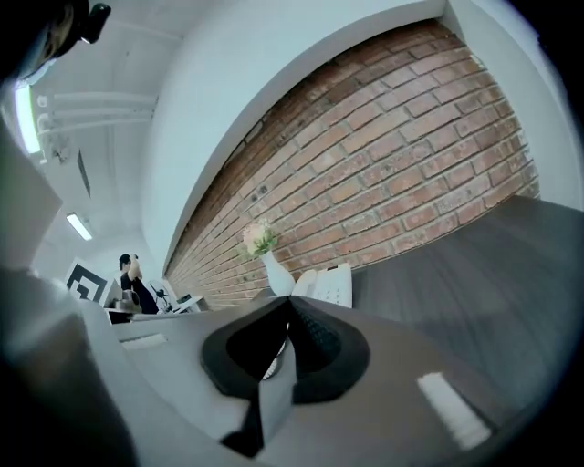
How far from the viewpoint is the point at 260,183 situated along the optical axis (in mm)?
577

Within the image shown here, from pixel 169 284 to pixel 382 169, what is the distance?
4308 mm

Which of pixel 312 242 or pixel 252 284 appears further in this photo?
pixel 252 284

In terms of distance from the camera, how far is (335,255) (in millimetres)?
520

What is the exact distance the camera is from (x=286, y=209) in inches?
21.85

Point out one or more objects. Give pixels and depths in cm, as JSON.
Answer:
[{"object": "telephone", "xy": [330, 284], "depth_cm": 35.6}]

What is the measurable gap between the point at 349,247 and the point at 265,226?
0.317 metres

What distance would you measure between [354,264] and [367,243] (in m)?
0.097

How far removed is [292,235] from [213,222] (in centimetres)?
56.2

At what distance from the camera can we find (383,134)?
321 mm

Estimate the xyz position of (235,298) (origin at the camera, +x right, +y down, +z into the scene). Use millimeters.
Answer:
(-442, 548, 1010)

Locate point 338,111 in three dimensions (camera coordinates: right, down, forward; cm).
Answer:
(15.9, -39.2, 35.6)

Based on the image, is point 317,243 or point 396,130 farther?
point 317,243

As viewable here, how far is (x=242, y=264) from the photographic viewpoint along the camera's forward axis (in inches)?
32.08

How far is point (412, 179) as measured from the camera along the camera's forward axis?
0.321m

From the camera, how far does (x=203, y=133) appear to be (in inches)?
19.53

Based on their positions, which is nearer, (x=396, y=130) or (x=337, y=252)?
(x=396, y=130)
